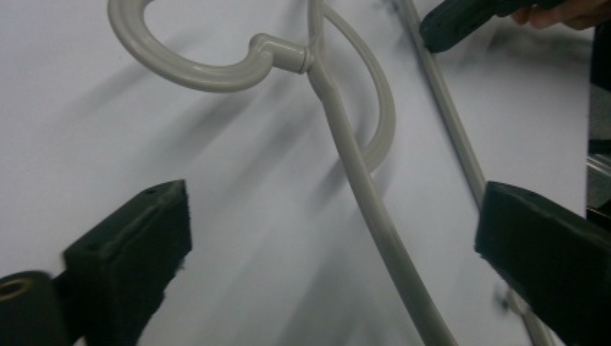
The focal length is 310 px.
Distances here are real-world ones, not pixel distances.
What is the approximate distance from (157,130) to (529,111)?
24.2 cm

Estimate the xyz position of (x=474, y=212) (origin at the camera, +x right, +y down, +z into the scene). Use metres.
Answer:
(0.092, 0.021, 0.170)

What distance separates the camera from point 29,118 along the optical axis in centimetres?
15.5

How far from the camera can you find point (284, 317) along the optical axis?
5.07 inches

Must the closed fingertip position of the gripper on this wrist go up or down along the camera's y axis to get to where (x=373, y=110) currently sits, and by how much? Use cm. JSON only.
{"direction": "up", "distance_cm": 4.7}

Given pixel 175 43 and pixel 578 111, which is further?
pixel 578 111

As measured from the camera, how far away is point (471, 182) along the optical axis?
17.9 cm

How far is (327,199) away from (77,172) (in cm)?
12.0

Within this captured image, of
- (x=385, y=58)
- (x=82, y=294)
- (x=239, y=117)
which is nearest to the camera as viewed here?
(x=82, y=294)

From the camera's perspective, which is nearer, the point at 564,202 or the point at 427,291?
the point at 427,291

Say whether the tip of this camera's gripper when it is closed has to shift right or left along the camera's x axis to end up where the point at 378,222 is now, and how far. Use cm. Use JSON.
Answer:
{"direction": "right", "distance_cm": 2.6}

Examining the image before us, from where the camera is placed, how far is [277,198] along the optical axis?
0.510 feet

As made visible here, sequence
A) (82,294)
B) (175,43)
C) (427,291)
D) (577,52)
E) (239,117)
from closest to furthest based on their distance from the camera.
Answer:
(82,294)
(427,291)
(239,117)
(175,43)
(577,52)

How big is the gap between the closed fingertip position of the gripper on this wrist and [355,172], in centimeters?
5.6

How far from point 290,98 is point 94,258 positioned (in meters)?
0.148

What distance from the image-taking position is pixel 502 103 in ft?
0.715

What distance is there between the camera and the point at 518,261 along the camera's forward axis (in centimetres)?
7.9

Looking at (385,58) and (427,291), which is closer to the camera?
(427,291)

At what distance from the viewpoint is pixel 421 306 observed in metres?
0.138

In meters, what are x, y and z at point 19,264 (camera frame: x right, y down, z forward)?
(-0.113, 0.036, 0.123)

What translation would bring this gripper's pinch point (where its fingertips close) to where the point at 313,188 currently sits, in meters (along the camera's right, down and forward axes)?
(-0.006, 0.000, 0.048)

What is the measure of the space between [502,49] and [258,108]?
8.14 inches

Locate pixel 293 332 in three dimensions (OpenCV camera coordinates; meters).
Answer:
(-0.005, 0.065, 0.127)

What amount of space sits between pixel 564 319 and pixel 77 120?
0.673ft

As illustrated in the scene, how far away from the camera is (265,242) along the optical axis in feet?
0.470

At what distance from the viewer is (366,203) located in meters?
0.160

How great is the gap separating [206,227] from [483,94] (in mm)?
203
